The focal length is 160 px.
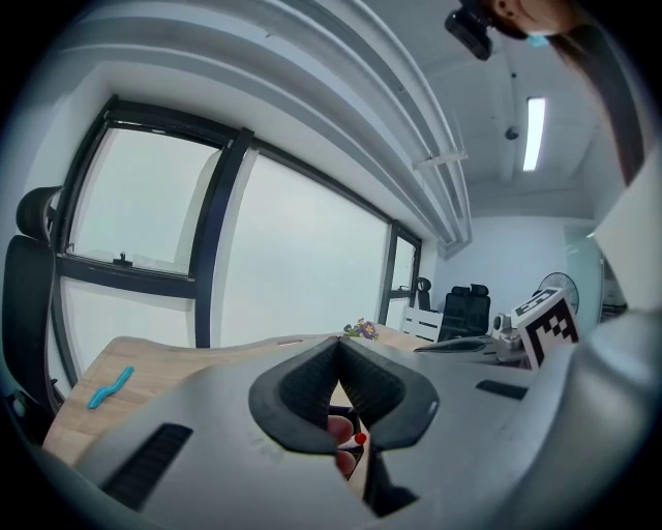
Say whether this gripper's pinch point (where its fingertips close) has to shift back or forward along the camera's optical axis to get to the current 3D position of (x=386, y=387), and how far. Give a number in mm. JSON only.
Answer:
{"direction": "back", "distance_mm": 48}

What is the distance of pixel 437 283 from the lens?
2.625 metres

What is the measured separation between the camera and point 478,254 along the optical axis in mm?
2302

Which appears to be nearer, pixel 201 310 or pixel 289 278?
pixel 201 310

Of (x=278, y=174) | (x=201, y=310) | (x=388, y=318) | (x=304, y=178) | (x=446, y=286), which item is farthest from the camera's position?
(x=446, y=286)

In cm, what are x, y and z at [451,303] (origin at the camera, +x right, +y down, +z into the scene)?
(196.2, 68.9, 221.8)

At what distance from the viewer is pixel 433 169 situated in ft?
3.295

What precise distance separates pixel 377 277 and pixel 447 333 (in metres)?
0.883

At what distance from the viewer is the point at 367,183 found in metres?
1.101

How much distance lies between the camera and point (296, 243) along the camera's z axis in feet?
3.356

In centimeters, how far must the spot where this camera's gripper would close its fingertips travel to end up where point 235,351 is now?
56.2

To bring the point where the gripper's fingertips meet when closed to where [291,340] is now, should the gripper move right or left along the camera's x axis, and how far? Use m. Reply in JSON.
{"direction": "left", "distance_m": 0.203}

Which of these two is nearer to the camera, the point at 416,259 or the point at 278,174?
the point at 278,174

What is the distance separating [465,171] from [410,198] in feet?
7.286

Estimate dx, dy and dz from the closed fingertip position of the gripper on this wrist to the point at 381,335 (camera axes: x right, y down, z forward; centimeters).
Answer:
(26.1, 37.0, 72.5)

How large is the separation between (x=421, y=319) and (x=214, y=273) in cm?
155.5

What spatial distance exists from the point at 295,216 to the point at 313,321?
30.77 inches

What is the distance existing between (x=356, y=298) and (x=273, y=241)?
3.018 feet

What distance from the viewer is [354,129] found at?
0.834 meters

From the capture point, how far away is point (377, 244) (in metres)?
1.626

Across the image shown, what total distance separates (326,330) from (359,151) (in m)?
1.365

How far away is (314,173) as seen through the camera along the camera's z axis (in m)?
1.008

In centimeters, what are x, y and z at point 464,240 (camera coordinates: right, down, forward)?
(250.6, -42.9, 247.5)

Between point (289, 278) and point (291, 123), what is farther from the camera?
point (289, 278)

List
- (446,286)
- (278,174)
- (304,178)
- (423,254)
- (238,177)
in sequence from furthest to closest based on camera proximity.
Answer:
(446,286) → (423,254) → (304,178) → (278,174) → (238,177)

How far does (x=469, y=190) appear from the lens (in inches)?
99.44

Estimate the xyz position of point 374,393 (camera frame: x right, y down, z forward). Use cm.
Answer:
(2.2, 7.1, 6.8)
